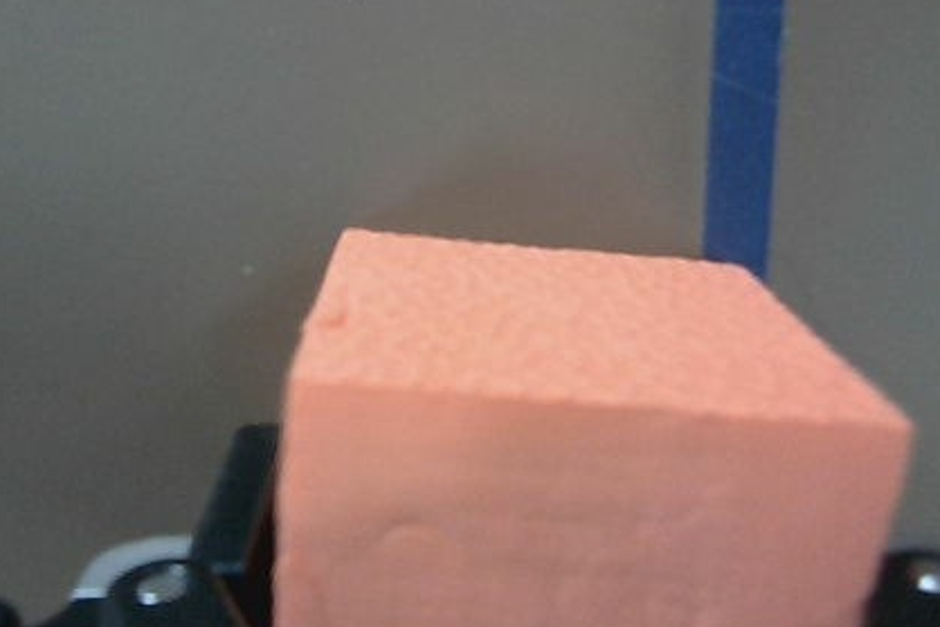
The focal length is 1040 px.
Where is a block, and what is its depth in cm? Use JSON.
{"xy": [588, 493], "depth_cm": 10.7}
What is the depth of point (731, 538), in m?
0.108
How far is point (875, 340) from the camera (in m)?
0.172
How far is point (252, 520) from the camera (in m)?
0.121
